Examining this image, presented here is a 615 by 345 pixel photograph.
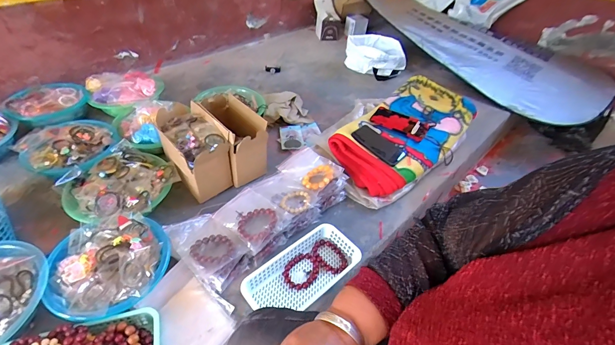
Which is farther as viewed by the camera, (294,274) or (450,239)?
(294,274)

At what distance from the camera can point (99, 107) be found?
1032 millimetres

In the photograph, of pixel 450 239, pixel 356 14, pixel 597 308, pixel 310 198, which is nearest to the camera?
pixel 597 308

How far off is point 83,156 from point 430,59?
1.500 m

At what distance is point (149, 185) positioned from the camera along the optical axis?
0.783 meters

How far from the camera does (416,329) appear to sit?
0.954 ft

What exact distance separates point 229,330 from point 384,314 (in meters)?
0.388

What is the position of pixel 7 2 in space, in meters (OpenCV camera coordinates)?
(-0.919, -0.522, 0.963)

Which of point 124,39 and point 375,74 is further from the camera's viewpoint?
point 375,74

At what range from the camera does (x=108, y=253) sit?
627 mm

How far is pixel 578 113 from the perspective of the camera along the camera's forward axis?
1.369m

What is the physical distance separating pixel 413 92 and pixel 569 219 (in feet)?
3.220

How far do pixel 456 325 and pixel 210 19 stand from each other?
1585 mm

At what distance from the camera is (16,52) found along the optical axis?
40.63 inches

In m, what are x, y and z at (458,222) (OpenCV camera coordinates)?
(0.174, 0.058, 0.361)

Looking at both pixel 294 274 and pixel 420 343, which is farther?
pixel 294 274

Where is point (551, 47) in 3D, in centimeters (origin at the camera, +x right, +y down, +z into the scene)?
(130.5, -67.1, 168.1)

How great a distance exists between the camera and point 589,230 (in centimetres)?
20.7

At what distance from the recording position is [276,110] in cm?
115.2

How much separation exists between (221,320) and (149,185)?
374 millimetres

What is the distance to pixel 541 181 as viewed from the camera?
0.256 m

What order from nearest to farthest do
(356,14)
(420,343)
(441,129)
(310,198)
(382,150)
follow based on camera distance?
1. (420,343)
2. (310,198)
3. (382,150)
4. (441,129)
5. (356,14)

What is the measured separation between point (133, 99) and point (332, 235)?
0.799m
